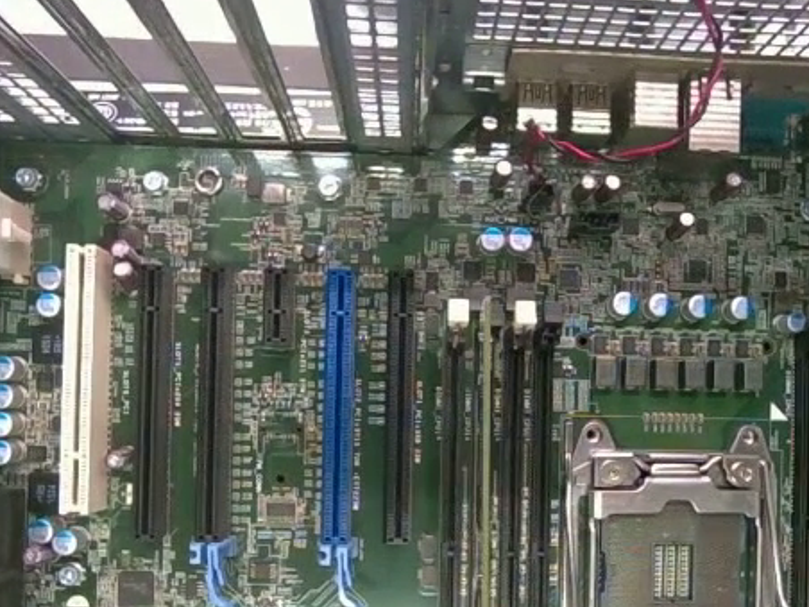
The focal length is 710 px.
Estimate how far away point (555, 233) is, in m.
0.25
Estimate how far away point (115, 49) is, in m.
0.18
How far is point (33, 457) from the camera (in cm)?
23.5
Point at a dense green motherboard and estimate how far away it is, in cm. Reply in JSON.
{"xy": [672, 382], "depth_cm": 24.4}
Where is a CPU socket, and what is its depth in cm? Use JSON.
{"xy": [672, 582], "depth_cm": 24.6}
